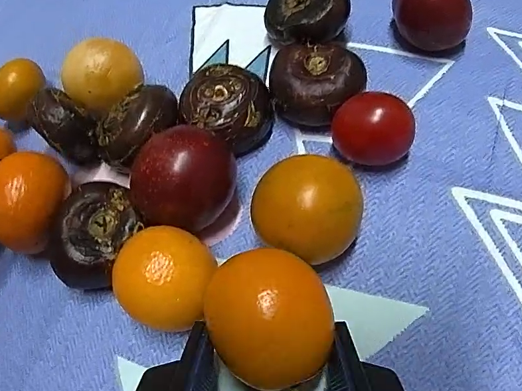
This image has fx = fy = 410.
[request] Which has fewer pixel columns between it and the image's right edge: the small red cherry tomato at (374, 127) or the orange fruit at (267, 307)?
[reply] the small red cherry tomato
[request] From the camera's view, to catch the small red cherry tomato at (374, 127) before it topples sideways into the orange fruit at (267, 307), put the support on its right or left side?
[reply] left
[request] Rotate this image 180 degrees: would the orange fruit at (267, 307) then appear lower than the small red cherry tomato at (374, 127)?
[reply] no
